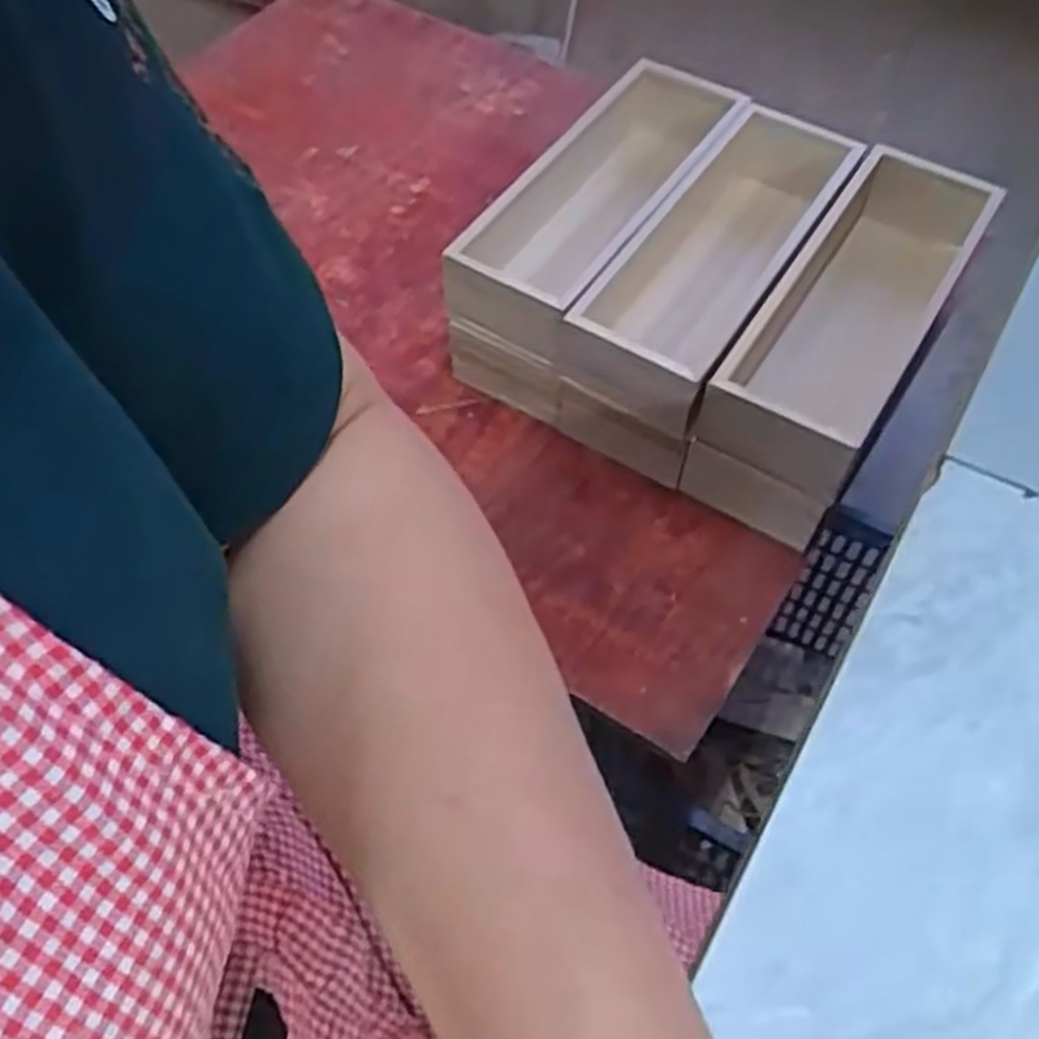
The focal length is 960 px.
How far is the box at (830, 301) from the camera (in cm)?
68.3
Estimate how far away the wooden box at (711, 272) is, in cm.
70.8
